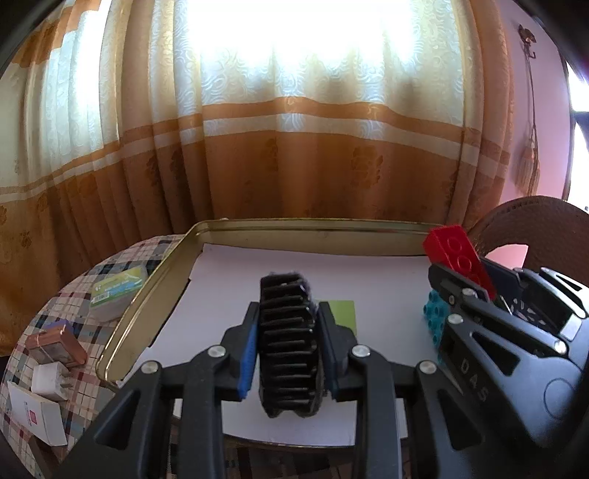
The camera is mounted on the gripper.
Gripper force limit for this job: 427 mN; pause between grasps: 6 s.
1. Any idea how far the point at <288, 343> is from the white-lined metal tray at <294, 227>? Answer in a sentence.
In the real scene, the point at <288, 343> and the white-lined metal tray at <294, 227> are separated by 0.156 m, point to point.
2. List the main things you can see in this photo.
A black robot gripper, a tray, several small objects, a tablecloth and curtains are in view.
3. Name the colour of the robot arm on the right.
Black
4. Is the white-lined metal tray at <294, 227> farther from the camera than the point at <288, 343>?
Yes
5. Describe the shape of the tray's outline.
Rectangular with rounded corners
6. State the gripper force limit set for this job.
The gripper force limit is 427 mN.
